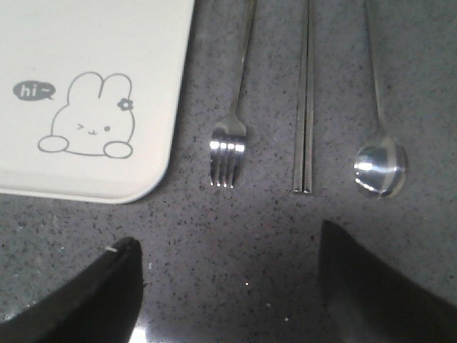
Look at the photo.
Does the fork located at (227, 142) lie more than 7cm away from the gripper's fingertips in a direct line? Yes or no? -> Yes.
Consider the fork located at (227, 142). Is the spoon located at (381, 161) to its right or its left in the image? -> right
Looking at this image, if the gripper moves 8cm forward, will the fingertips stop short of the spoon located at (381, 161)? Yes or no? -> Yes.
